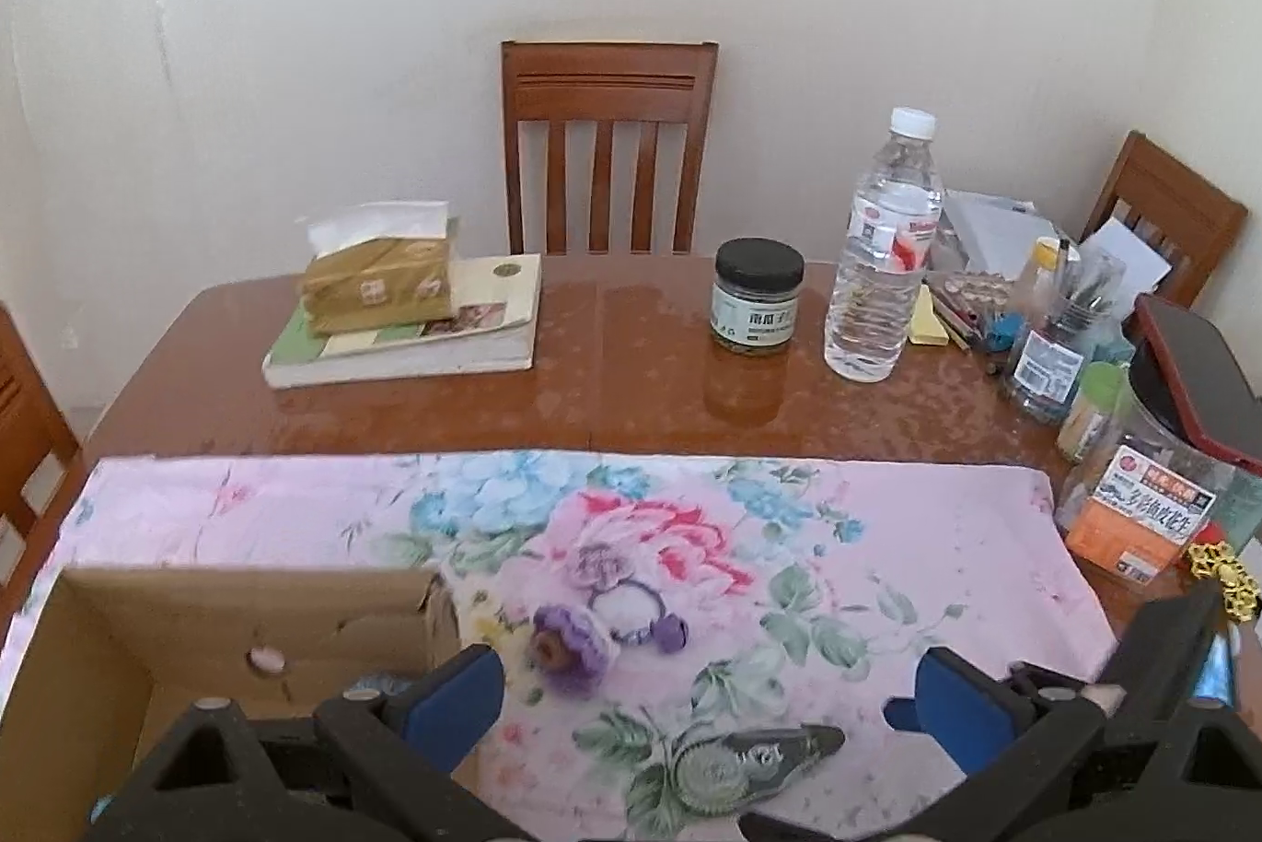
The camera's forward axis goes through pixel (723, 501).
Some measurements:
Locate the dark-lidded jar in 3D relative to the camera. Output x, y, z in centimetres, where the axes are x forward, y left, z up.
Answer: (51.9, -3.9, 15.2)
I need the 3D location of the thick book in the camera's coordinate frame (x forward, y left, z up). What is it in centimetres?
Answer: (49.3, 23.0, 11.6)
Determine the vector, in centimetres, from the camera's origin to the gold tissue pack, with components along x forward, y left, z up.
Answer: (48.2, 26.4, 17.0)
